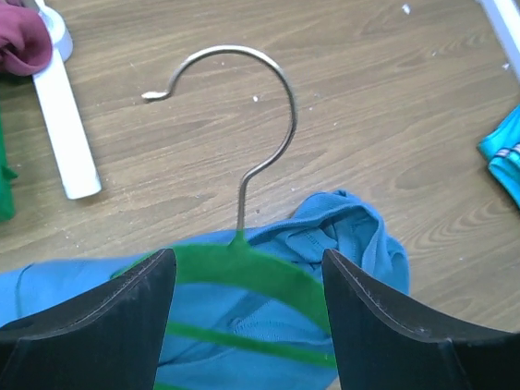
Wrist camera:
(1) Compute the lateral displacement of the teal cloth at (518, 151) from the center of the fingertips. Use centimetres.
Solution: right by 29.4
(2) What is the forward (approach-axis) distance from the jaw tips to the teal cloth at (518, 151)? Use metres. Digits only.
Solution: 0.231
